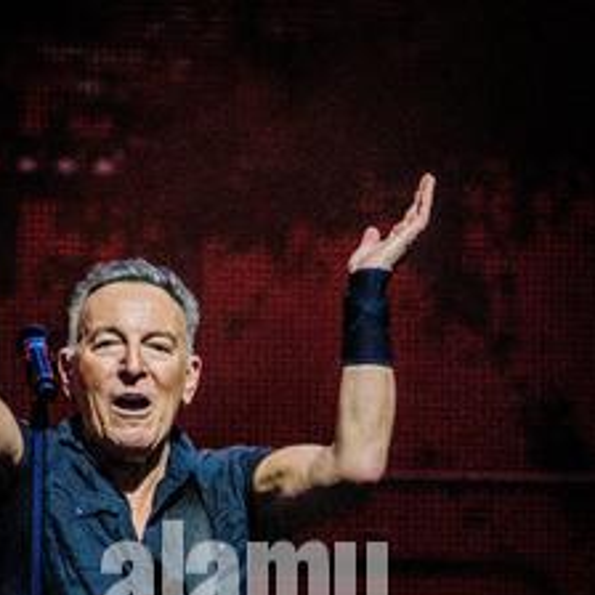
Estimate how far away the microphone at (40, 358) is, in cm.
727.0
